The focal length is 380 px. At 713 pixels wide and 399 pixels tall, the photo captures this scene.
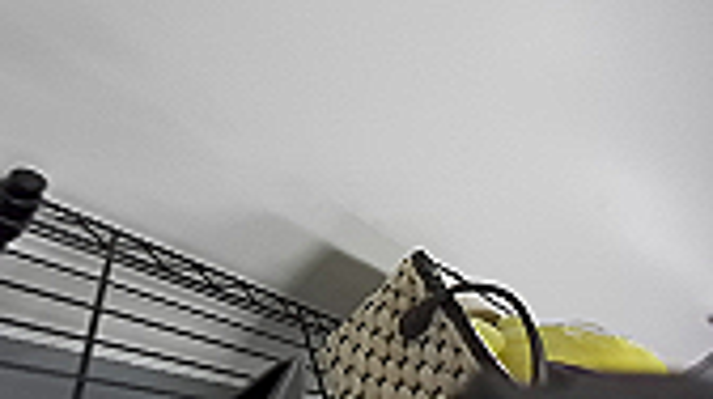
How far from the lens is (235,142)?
0.417 meters

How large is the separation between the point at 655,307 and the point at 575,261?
50.0 cm

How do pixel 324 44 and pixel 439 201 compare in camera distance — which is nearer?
pixel 324 44

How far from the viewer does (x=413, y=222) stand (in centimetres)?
60.0

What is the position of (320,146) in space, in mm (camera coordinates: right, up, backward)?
(-38, 77, -462)

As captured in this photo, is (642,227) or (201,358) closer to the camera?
(201,358)

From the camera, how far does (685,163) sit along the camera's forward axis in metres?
0.739

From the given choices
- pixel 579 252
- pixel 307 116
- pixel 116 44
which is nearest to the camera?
pixel 116 44

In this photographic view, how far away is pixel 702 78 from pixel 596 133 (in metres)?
0.211

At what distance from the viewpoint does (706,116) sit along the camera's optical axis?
68.6cm

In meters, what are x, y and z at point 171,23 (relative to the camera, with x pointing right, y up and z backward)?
(-0.158, 0.164, -0.333)

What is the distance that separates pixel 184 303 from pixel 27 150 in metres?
0.250

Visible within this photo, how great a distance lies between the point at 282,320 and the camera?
23.31 inches

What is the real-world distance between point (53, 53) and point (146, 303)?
0.299 m

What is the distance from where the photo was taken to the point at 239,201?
0.461 m

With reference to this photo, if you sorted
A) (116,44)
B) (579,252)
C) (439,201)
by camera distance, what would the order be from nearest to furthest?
1. (116,44)
2. (439,201)
3. (579,252)

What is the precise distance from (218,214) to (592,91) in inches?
22.17

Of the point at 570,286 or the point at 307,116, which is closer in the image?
the point at 307,116

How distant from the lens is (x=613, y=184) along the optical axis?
699mm

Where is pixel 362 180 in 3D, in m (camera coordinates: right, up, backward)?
(0.016, 0.040, -0.518)

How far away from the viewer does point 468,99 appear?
508mm

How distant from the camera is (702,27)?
57.1 cm

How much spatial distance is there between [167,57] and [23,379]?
413 mm
